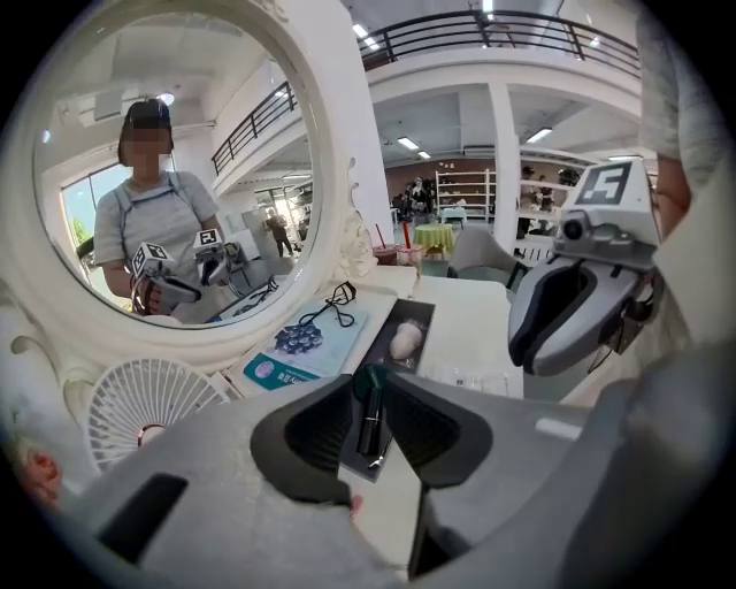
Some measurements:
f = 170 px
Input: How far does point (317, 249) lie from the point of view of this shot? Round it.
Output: ~34 cm
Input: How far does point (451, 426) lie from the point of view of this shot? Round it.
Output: ~5 cm
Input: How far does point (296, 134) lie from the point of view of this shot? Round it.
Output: ~226 cm
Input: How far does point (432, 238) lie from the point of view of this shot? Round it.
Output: ~270 cm
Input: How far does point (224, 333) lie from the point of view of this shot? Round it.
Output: ~19 cm
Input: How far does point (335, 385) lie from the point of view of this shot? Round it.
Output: ~8 cm
